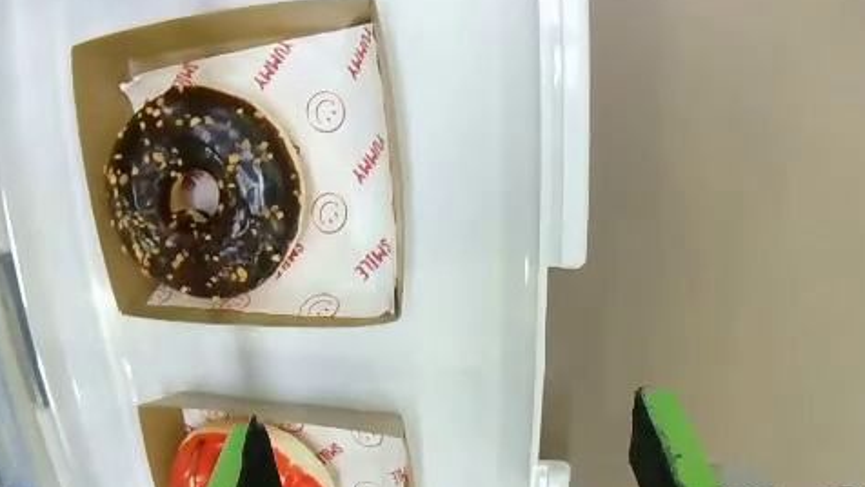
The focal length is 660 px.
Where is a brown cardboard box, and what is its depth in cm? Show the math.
Pixel: (109, 60)
Opposite edges: (223, 11), (261, 323)
Size in the image = √((261 - 223)² + (323 - 11)²) = 314 px
Physical size ≈ 13.8 cm
Distance from the camera = focal length · physical size / size in the image = 660 · 13.8 / 314 = 29.0 cm
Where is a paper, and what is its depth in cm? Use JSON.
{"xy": [367, 466], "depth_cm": 32.8}
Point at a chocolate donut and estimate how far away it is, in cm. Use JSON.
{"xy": [218, 255], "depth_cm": 27.8}
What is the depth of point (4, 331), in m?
0.340
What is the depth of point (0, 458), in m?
0.128
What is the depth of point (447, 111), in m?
0.271
